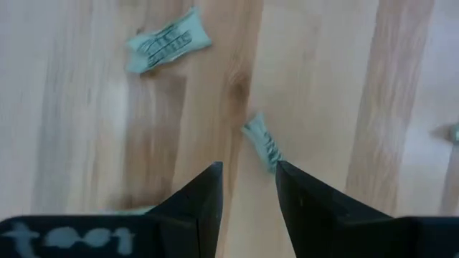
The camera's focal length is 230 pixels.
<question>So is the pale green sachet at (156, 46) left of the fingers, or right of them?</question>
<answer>The pale green sachet at (156, 46)? left.</answer>
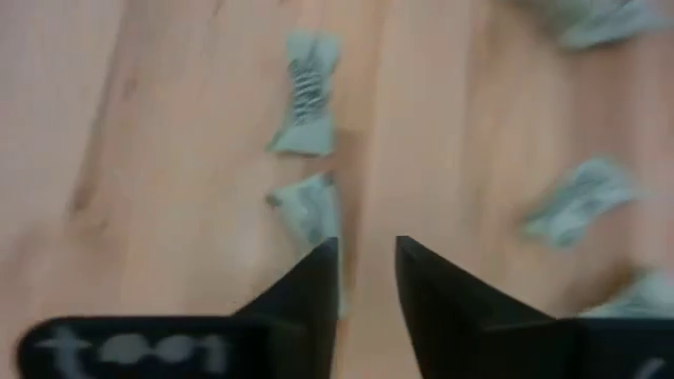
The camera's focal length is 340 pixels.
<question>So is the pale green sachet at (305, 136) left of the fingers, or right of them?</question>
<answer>The pale green sachet at (305, 136)? left.</answer>
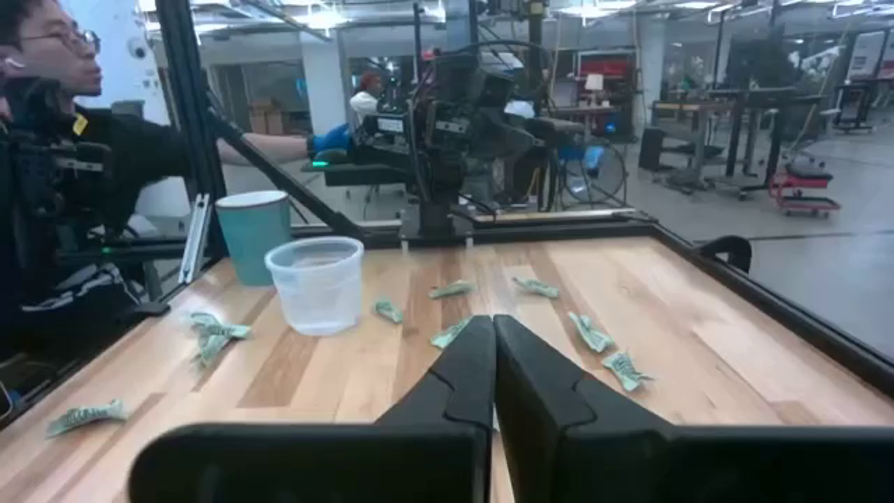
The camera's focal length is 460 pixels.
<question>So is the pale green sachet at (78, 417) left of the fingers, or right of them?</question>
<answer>The pale green sachet at (78, 417)? left.</answer>
